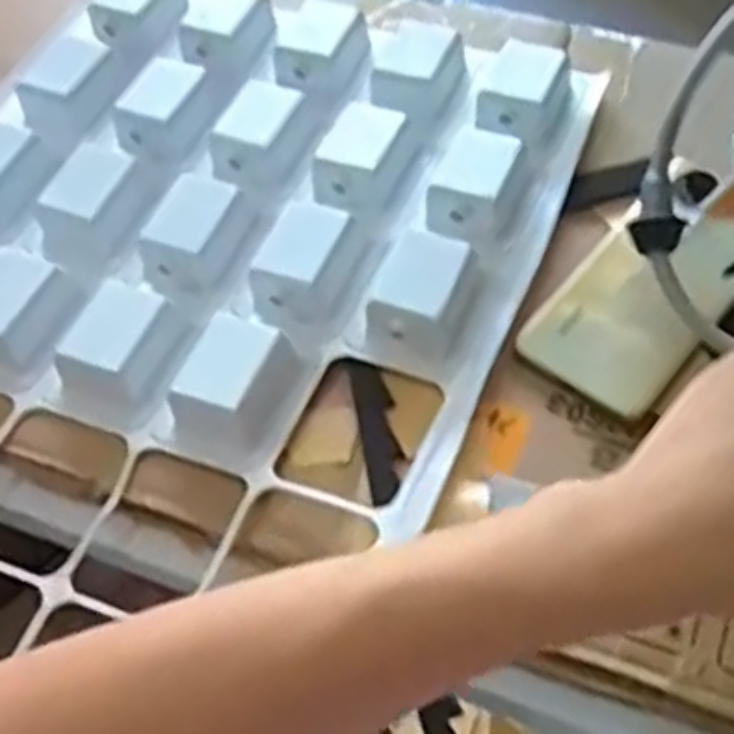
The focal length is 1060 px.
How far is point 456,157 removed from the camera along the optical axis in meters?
0.58

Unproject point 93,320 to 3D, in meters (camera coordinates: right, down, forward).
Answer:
(-0.138, -0.024, 0.539)

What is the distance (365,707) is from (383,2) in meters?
0.52

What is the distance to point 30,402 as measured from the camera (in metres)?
0.55

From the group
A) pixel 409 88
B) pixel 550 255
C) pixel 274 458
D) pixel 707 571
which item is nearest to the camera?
pixel 707 571

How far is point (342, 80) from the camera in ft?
2.13

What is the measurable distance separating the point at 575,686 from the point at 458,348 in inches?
6.76

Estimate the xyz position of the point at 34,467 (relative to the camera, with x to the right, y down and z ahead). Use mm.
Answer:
(-166, 50, 535)

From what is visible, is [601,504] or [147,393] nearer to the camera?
[601,504]

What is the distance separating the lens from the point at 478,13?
0.70m

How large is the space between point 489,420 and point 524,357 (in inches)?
1.62

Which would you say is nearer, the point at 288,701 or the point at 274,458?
the point at 288,701

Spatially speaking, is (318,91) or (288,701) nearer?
(288,701)

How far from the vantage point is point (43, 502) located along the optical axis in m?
0.55

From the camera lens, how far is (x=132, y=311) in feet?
1.76

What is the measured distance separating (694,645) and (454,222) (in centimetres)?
24.9

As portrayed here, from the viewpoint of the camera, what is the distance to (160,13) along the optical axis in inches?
27.43

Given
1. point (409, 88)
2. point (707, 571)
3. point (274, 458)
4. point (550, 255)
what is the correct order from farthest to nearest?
point (409, 88), point (550, 255), point (274, 458), point (707, 571)

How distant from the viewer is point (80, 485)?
0.53 metres

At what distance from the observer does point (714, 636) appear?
0.45 metres

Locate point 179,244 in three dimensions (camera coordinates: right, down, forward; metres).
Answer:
(-0.101, -0.066, 0.569)

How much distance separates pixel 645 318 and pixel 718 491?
10.44 inches

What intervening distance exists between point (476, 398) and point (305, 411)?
86 mm
